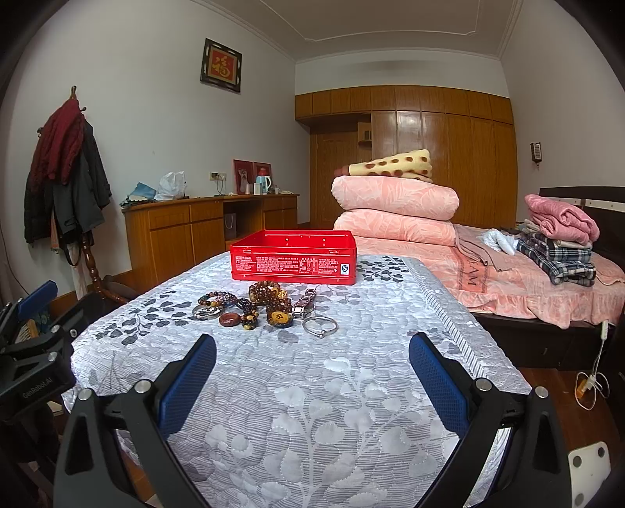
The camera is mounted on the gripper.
The depth at the surface at (195, 144) is 79.8 inches.
Relative to the camera, the surface at (338, 362) sits at a depth of 8.9 inches.
The surface at (379, 103) is at a depth of 117.4 inches.
A string stretched from the surface at (195, 144) to the surface at (506, 252) would measure 106.4 inches.
distance from the surface at (468, 169) to the surface at (422, 337) is roughly 145.9 inches
The camera sees the surface at (506, 252) at a depth of 35.3 inches.
The camera is separated from the surface at (242, 309) by 12.7 inches.
